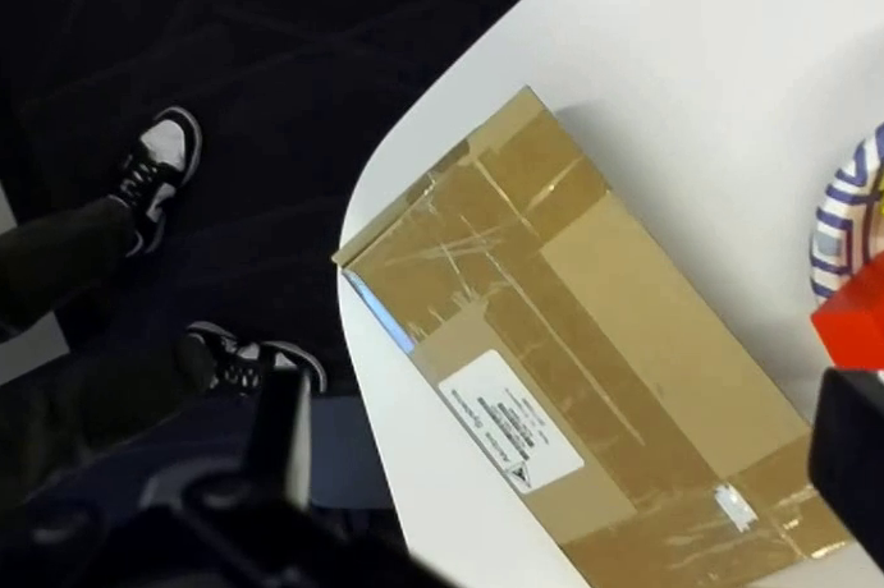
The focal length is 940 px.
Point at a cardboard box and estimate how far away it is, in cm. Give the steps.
Pixel: (644, 436)
Endpoints: (427, 171), (757, 577)
Size in the image = √((757 − 427)² + (577 − 171)²) = 523 px
Actual size ≈ 25.7 cm
Distance from the camera = focal length × actual size / size in the image = 940 × 25.7 / 523 = 46.2 cm
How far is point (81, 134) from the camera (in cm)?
170.9
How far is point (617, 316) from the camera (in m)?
0.442
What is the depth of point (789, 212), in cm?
45.2
